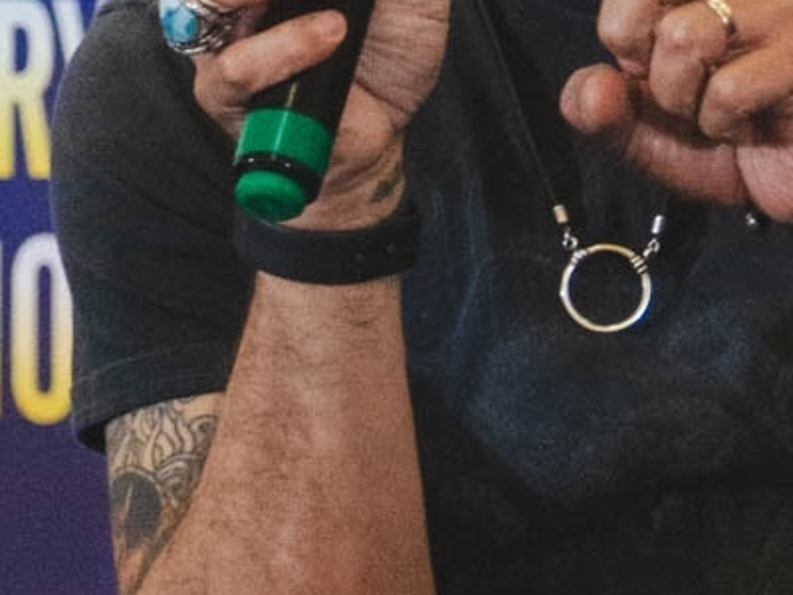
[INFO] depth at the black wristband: 1.52 metres.
